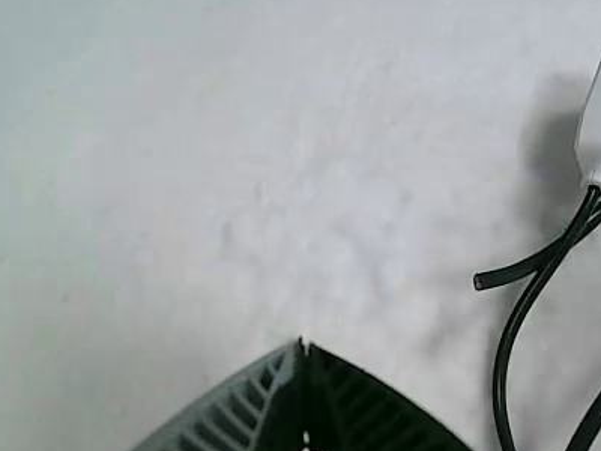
1. How far away does the surface at (343, 334) sit from the point where this was shot?
A) 207 mm
B) 125 mm
C) 76 mm
A)
2. Depth reading at the surface at (248, 290)?
A) 140 mm
B) 90 mm
C) 219 mm
C)
3. Work out whether the surface at (199, 363) or the surface at (35, 56) is the more distant one.
A) the surface at (35, 56)
B) the surface at (199, 363)
A)
4. The surface at (98, 74) — depth?
A) 448 mm
B) 273 mm
C) 101 mm
D) 166 mm
B)
5. Work out how far the surface at (45, 233) is from the camera's viewpoint.
A) 146 mm
B) 398 mm
C) 241 mm
C)
6. How far into the scene is the surface at (474, 113), counting from the camera?
A) 488 mm
B) 238 mm
B)
